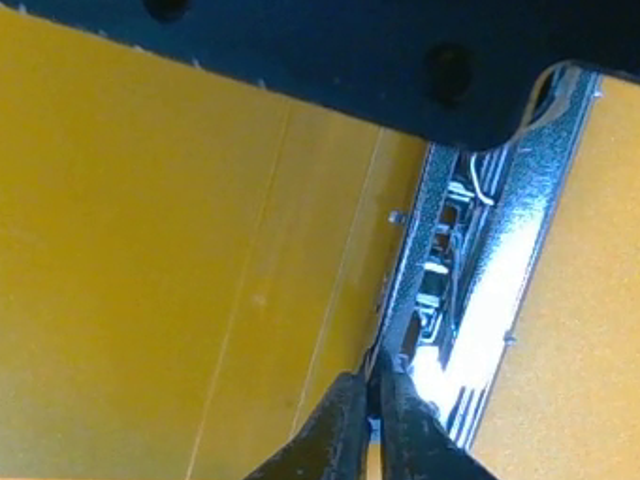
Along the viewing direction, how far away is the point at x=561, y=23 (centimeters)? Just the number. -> 5.2
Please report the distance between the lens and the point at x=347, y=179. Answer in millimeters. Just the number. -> 147
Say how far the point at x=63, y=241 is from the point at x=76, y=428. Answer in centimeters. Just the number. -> 3.4
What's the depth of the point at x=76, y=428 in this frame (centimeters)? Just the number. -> 14.8
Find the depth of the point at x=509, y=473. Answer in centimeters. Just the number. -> 16.0
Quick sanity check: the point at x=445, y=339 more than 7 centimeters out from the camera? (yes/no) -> yes
